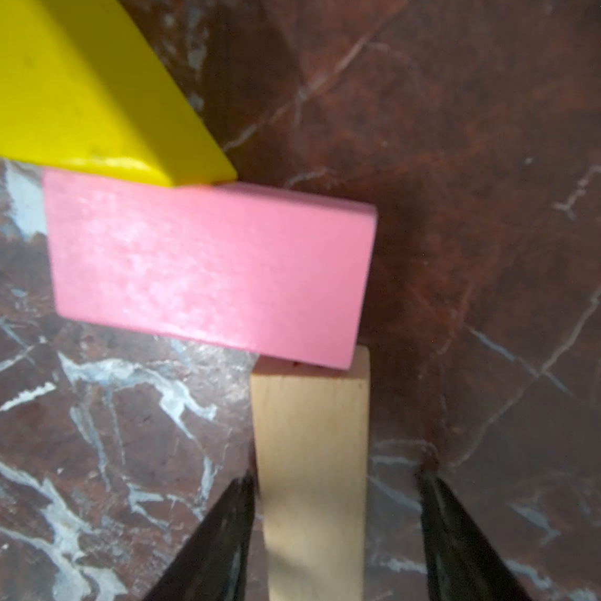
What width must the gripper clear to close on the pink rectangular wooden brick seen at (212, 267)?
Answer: roughly 29 mm
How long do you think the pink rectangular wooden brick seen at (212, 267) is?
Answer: roughly 61 mm
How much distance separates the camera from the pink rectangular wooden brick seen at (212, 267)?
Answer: roughly 66 mm
